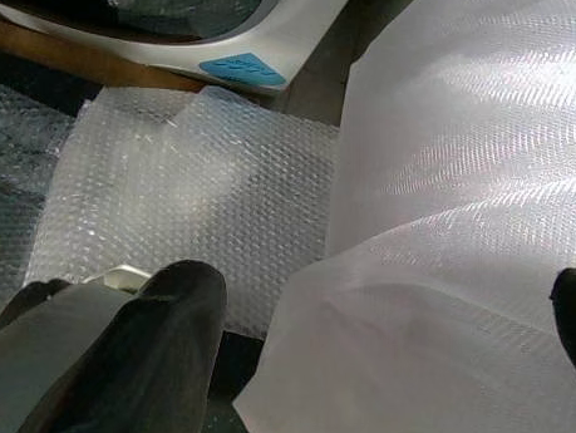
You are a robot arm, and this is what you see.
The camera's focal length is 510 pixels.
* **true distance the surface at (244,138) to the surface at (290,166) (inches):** 2.4
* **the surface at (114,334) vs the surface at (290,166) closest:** surface at (114,334)
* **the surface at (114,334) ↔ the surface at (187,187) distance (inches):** 18.4
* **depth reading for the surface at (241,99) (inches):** 23.4
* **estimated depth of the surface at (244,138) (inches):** 22.4
